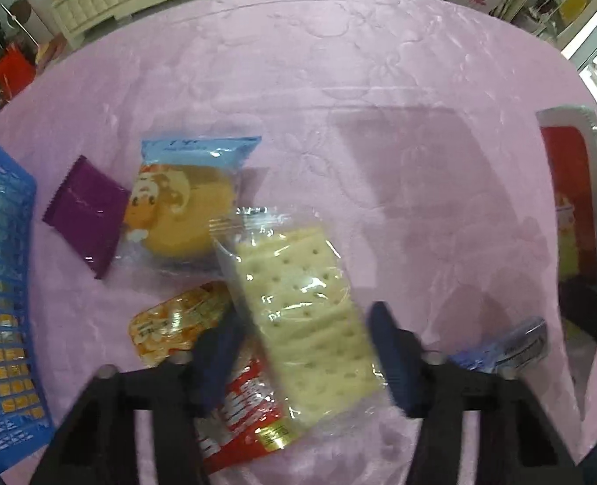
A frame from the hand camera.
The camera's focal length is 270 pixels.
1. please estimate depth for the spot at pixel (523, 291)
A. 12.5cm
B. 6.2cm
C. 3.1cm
A
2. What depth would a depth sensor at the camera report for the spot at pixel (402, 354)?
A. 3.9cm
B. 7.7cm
B
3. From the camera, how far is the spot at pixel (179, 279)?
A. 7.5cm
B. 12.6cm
B
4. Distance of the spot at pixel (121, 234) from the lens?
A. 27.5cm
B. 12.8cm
B
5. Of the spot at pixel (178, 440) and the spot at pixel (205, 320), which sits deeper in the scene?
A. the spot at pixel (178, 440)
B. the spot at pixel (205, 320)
B
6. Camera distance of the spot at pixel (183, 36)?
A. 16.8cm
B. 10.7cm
A
